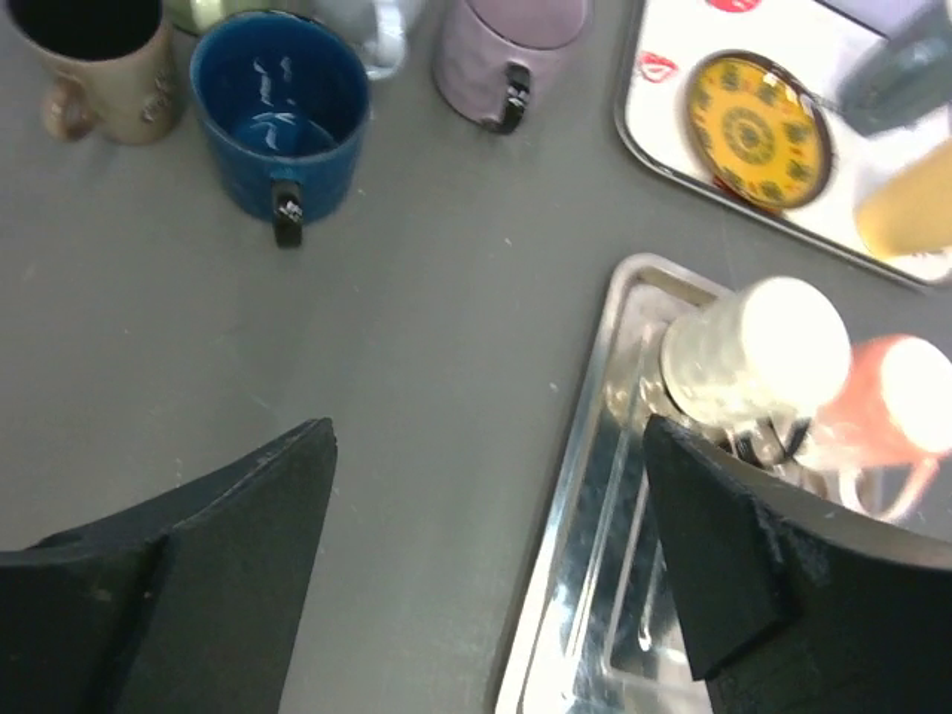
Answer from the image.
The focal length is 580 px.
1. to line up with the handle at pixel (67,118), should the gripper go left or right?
left
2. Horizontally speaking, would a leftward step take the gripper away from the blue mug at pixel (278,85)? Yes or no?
No.
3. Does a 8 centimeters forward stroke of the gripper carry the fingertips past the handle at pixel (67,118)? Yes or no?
No.
